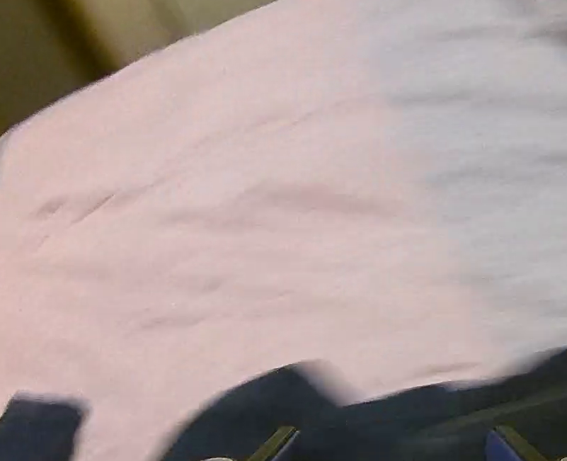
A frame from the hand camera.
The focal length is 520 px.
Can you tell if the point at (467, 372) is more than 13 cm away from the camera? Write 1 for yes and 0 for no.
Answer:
1
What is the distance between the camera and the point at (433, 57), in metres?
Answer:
0.631 m.
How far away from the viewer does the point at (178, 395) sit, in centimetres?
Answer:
42.5 cm.
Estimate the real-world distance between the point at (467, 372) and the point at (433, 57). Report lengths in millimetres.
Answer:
457 mm.
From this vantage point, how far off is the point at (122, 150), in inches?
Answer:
34.1 in.
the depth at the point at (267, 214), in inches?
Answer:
21.5 in.
